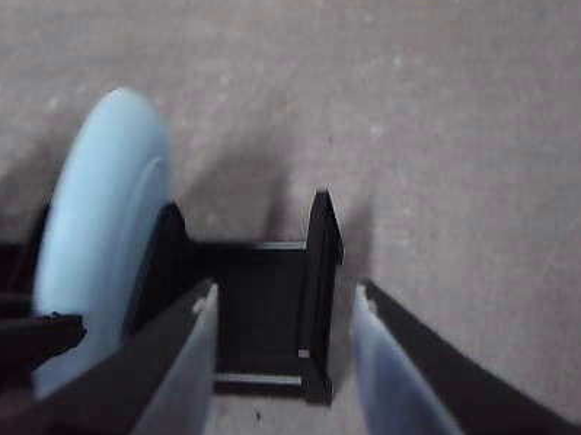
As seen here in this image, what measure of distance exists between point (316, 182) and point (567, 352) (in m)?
0.223

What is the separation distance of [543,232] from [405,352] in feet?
1.351

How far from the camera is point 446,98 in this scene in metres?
0.566

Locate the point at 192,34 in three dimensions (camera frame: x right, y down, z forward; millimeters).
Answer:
(-104, -195, 684)

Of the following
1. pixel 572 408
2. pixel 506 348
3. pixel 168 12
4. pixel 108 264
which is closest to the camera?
pixel 108 264

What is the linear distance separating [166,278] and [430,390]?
397mm

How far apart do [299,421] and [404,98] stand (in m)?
0.291

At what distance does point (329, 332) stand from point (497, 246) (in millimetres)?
135

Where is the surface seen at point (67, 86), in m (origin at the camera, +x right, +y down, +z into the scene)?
(-0.230, -0.136, 0.670)

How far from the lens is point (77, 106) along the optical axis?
25.57 inches

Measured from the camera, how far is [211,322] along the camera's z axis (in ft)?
0.395

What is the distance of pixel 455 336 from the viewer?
44.6cm

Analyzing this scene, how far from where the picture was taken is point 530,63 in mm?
568

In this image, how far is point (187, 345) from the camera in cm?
10.3

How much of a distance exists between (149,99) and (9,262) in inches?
8.08

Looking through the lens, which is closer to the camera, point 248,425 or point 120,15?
point 248,425

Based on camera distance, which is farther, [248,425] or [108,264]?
[248,425]

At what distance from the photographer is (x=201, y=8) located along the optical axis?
27.84 inches

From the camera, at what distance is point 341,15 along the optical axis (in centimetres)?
65.5

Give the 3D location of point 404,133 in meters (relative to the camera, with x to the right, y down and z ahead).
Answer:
(0.096, -0.072, 0.552)

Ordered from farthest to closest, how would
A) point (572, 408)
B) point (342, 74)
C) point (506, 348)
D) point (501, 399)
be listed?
point (342, 74), point (506, 348), point (572, 408), point (501, 399)

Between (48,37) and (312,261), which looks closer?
(312,261)

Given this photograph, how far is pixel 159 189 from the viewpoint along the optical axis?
0.424 metres
